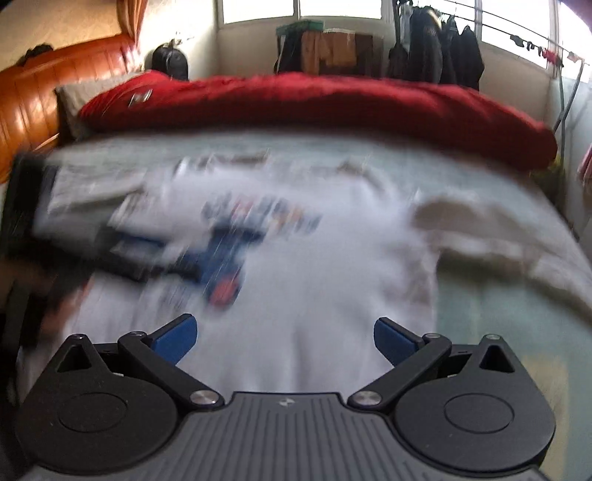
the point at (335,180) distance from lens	39 cm
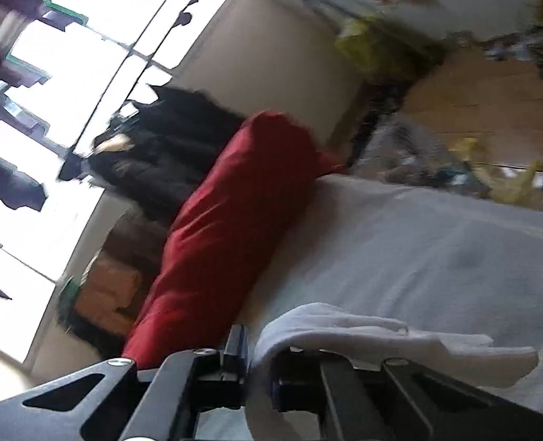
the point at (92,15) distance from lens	209 cm
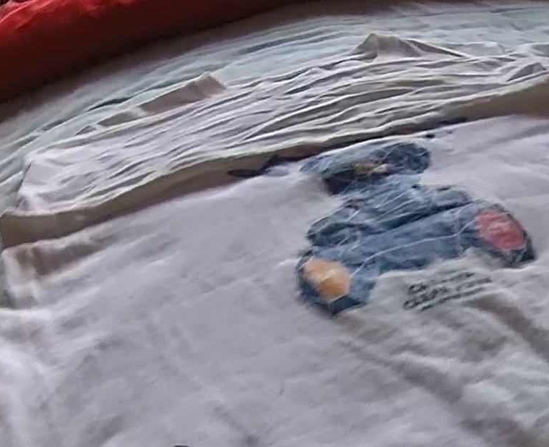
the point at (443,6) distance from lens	64 cm
